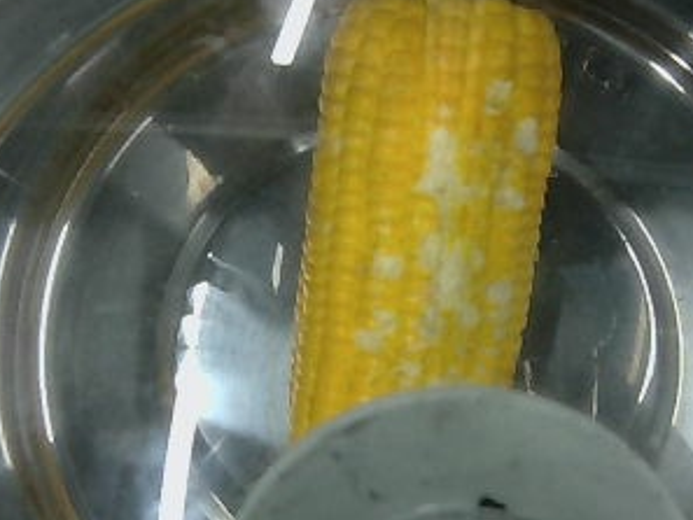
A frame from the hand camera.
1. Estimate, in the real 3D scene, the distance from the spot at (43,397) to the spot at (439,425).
5.4 inches
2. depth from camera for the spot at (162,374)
10.9 inches
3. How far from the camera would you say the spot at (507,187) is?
8.7 inches
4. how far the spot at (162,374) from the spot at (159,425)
0.6 inches
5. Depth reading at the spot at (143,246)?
10.5 inches
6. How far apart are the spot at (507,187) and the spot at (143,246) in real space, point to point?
3.7 inches
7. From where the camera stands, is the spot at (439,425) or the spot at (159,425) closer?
the spot at (439,425)
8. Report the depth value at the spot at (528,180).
8.8 inches
